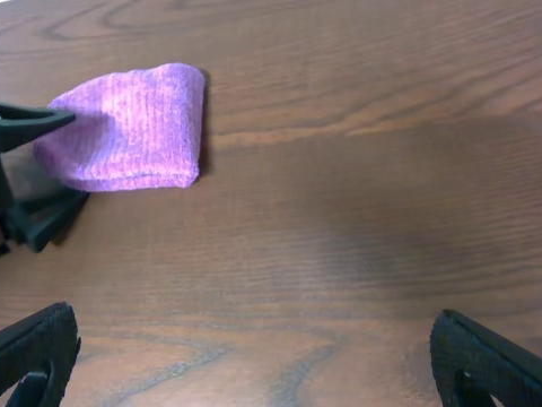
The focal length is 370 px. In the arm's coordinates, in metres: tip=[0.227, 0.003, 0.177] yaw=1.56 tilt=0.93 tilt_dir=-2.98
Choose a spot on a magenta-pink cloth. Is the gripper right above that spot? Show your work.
Magenta-pink cloth: pixel (127, 147)
Spot straight below the gripper: (311, 372)
Error right in the image: about -0.151 m
Error up in the image: about 0.187 m
Image right, in the arm's axes = (cos(yaw), sin(yaw)) = (cos(1.56), sin(1.56)) = (0.011, 1.000)
Image up, in the arm's axes = (-sin(yaw), cos(yaw)) = (-1.000, 0.011)
Move = error right * image right + error up * image up = -0.151 * (0.011, 1.000) + 0.187 * (-1.000, 0.011) = (-0.189, -0.149) m
Target = tip + move = (0.227, 0.003) + (-0.189, -0.149) = (0.038, -0.146) m
Distance to move = sqrt((-0.189)^2 + (-0.149)^2) = 0.241 m
Lined up (within 0.02 m)? 0.241 >= 0.02, so no
